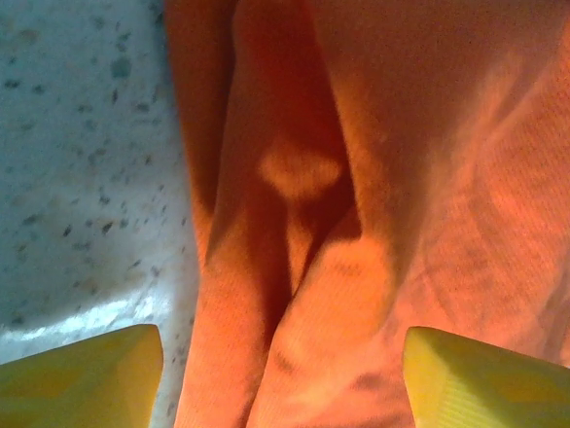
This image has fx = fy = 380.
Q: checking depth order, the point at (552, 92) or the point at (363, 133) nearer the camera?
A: The point at (363, 133)
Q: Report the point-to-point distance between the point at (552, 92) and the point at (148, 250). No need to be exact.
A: About 13 cm
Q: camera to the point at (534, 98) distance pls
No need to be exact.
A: About 11 cm
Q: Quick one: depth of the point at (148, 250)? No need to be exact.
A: About 10 cm
